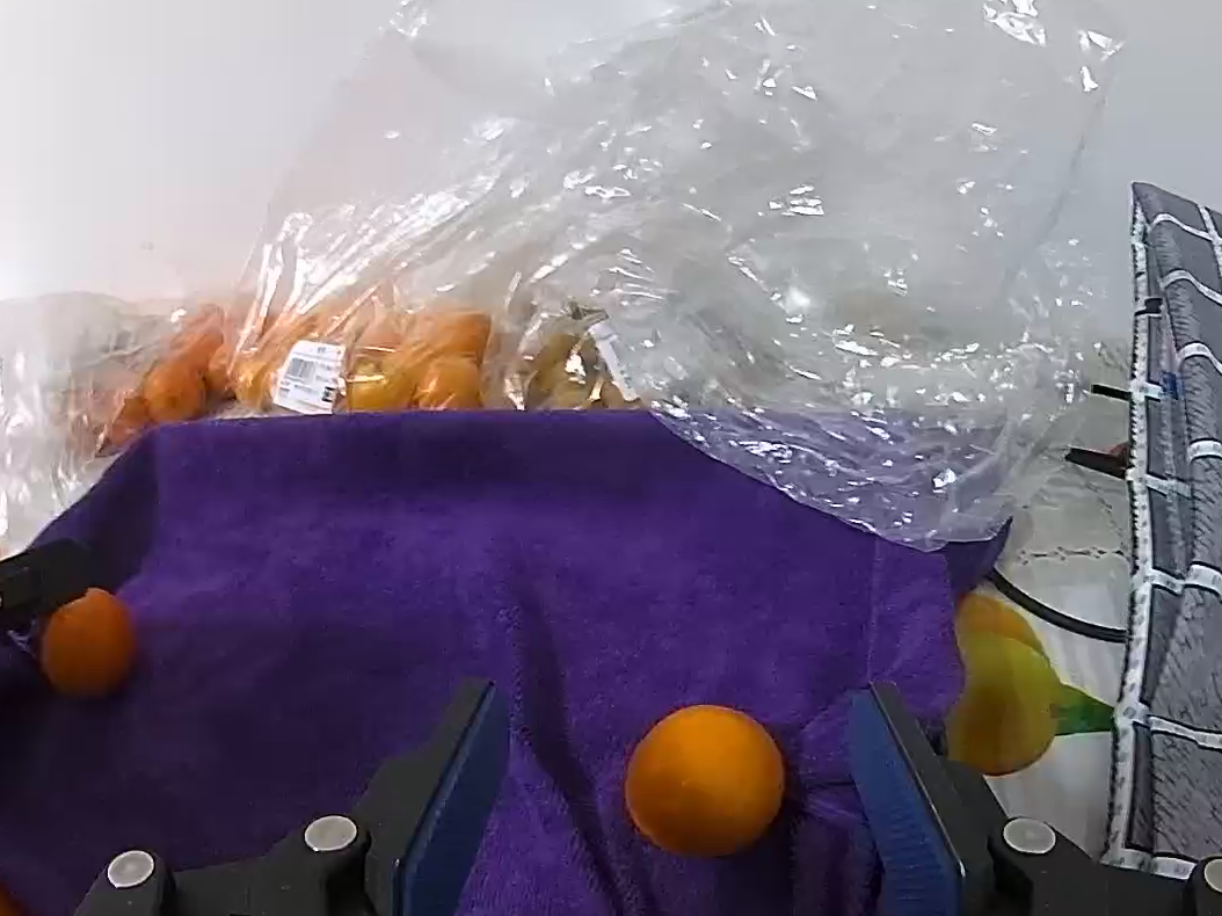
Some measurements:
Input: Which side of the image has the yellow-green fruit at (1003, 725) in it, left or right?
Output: right
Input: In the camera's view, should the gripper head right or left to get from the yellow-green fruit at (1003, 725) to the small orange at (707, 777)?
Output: left
